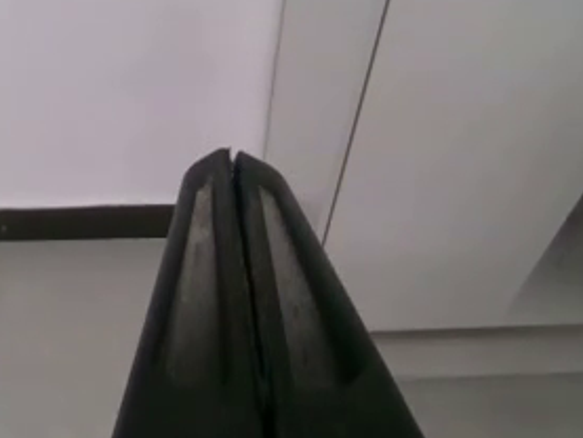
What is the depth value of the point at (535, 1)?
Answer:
47.4 centimetres or so.
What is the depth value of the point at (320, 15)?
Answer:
57.1 centimetres or so.
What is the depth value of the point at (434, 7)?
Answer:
45.9 centimetres or so.
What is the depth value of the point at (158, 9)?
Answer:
69.1 centimetres or so.
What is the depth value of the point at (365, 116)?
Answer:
51.8 centimetres or so.
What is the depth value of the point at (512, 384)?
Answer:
89.2 centimetres or so.
